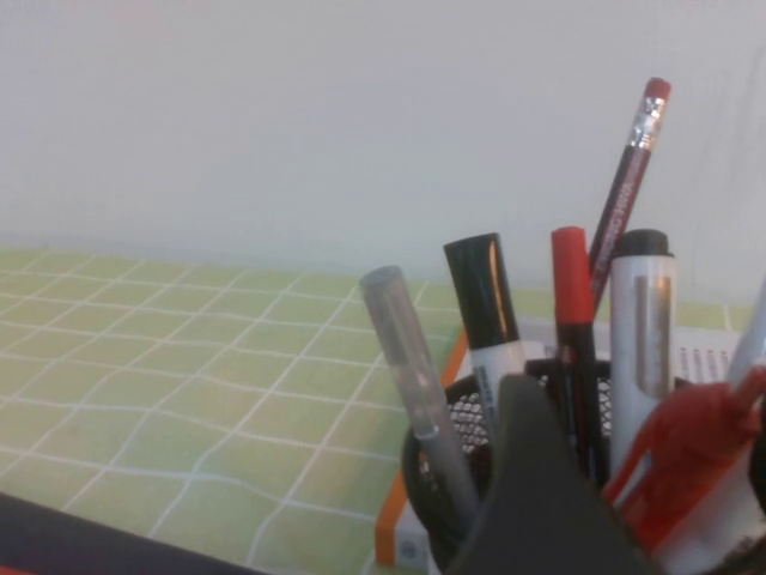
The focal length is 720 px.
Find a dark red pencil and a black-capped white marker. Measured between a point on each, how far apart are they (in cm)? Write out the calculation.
Dark red pencil: pixel (630, 168), depth ≈ 20.4 cm
Black-capped white marker: pixel (485, 301), depth ≈ 20.2 cm
Offset across the image ≈ 5.5 cm
Depth offset = 20.4 − 20.2 = 0.2 cm
Total distance = √(offset across the image² + depth offset²) = √(5.5² + 0.2²) = 5.5 cm
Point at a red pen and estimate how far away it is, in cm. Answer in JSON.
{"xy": [572, 313], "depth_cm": 19.8}
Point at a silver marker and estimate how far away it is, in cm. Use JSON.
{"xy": [642, 325], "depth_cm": 19.2}
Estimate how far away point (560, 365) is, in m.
0.202
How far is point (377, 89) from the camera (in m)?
0.482
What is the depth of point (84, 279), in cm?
59.0
